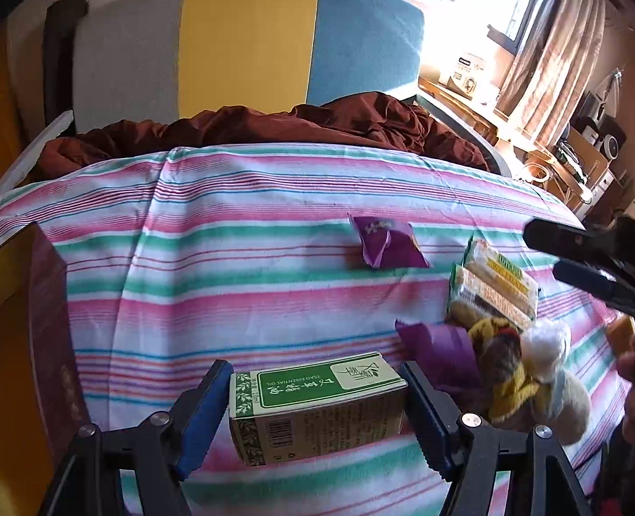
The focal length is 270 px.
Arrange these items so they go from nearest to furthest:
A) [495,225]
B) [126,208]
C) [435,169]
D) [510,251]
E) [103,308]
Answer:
1. [103,308]
2. [126,208]
3. [510,251]
4. [495,225]
5. [435,169]

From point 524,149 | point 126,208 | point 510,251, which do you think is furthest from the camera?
point 524,149

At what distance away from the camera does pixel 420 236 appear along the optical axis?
0.257 m

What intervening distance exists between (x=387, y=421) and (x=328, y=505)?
72mm

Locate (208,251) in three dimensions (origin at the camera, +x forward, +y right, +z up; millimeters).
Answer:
(198, -83, 6)

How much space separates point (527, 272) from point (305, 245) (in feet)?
0.920

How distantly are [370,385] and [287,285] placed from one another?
112 mm

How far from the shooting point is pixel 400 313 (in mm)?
193

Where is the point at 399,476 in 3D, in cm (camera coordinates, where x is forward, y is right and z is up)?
(11.5, 4.9, -12.5)

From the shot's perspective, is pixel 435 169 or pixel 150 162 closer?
pixel 150 162

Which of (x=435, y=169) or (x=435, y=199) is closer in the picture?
(x=435, y=199)

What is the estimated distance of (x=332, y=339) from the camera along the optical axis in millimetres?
170

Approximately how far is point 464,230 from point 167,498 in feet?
1.089

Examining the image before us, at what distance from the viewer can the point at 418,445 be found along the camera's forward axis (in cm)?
12.9

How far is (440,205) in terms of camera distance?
0.999ft

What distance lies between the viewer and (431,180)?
33.8cm

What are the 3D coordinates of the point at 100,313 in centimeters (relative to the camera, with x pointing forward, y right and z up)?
(14.6, -15.5, -3.4)

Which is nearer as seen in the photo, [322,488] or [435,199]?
[322,488]

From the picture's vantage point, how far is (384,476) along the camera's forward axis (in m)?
0.115

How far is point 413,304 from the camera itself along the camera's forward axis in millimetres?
201

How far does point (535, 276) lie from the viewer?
0.268 m

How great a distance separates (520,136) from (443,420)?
1.142 m

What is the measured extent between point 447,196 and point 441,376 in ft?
0.838
